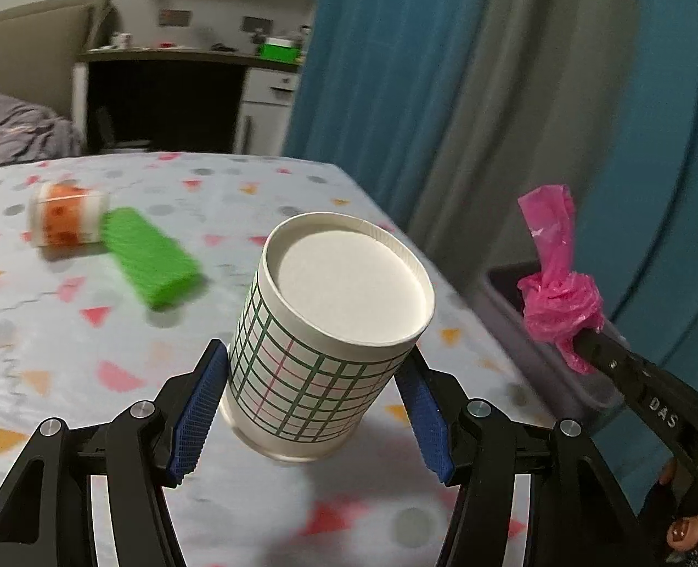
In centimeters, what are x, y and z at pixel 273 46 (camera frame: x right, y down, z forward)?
(-33.4, -114.0, 127.9)

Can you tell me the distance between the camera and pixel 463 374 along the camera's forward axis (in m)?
0.302

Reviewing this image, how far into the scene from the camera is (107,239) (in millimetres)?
253

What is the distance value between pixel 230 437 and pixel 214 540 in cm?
7.3

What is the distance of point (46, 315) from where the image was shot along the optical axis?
0.193 meters

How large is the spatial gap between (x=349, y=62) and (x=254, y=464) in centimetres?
101.8

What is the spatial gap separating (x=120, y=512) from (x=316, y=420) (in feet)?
0.214

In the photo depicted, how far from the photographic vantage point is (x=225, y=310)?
10.85 inches

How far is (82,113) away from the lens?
0.843 metres

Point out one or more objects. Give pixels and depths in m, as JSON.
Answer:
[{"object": "green bristly block", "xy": [150, 256], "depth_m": 0.256}, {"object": "orange-patterned paper cup", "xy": [66, 215], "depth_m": 0.226}]

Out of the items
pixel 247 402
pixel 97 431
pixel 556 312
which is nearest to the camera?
pixel 97 431

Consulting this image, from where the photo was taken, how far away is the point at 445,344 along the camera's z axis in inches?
12.96

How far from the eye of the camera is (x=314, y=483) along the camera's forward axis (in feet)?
0.607

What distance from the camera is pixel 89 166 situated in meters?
0.392

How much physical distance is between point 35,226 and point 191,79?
125.7 centimetres

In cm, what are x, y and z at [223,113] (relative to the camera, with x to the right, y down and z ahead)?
(-52.0, -72.4, 121.1)

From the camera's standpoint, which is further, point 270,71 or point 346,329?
point 270,71

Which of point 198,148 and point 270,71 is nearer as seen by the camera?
point 270,71
